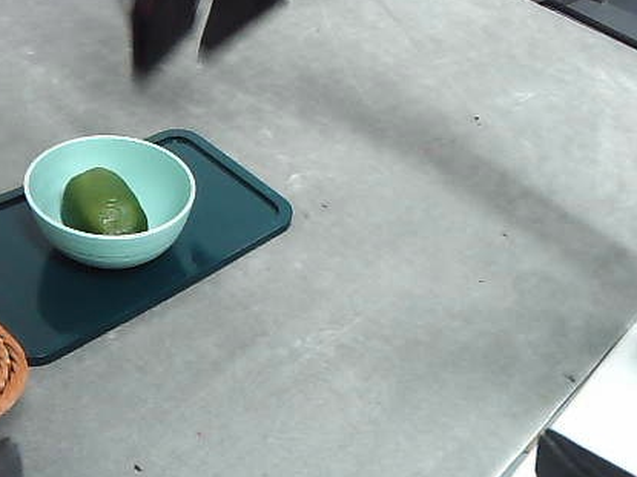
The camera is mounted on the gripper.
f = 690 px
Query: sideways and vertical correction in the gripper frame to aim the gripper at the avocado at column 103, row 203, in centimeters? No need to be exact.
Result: Go 13 cm to the left and 5 cm down.
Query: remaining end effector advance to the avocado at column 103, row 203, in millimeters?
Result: About 398 mm.
